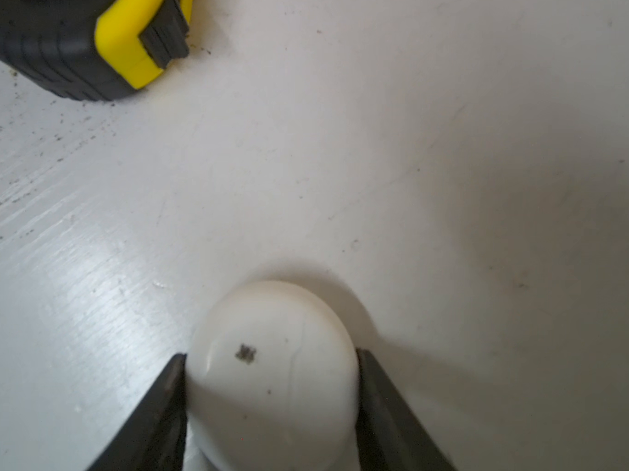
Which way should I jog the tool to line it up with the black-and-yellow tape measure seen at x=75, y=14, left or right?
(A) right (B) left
(B) left

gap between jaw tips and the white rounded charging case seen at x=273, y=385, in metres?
0.010 metres

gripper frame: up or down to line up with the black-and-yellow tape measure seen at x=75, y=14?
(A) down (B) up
(B) up

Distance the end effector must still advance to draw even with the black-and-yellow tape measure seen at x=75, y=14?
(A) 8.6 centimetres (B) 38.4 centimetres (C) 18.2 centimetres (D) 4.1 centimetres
(D) 4.1 centimetres

